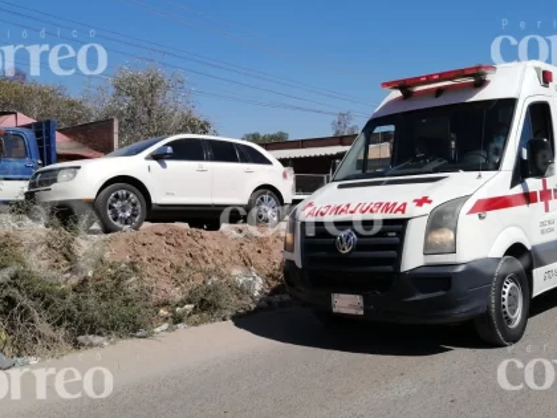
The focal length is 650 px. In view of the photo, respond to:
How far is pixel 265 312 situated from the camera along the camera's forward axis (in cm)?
770

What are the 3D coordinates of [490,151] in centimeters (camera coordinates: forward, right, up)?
(593, 196, 53)

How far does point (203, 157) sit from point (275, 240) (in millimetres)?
1936

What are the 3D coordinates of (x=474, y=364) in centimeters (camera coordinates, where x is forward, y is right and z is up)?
(527, 161, -127)

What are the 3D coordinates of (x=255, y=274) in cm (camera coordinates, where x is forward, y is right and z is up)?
(868, -31, -87)

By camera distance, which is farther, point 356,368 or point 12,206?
point 12,206

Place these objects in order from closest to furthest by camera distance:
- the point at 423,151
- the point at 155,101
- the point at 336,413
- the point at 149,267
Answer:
1. the point at 336,413
2. the point at 423,151
3. the point at 149,267
4. the point at 155,101

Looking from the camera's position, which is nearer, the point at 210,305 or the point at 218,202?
the point at 210,305

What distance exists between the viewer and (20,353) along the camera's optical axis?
591 cm

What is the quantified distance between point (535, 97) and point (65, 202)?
637 centimetres

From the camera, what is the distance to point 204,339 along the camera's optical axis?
6.49 meters

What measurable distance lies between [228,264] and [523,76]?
4.46m

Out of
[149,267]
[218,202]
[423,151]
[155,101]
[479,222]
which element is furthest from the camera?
[155,101]

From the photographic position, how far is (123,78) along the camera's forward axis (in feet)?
98.7

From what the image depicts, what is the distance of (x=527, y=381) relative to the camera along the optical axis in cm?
480

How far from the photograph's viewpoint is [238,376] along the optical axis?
524 cm

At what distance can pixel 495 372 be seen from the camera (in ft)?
16.5

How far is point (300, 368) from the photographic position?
5384mm

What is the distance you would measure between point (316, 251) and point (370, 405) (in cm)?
168

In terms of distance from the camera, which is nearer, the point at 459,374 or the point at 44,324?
the point at 459,374

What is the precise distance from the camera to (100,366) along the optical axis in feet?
18.5

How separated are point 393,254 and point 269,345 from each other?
5.39 ft

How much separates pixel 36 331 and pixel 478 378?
3.90 metres
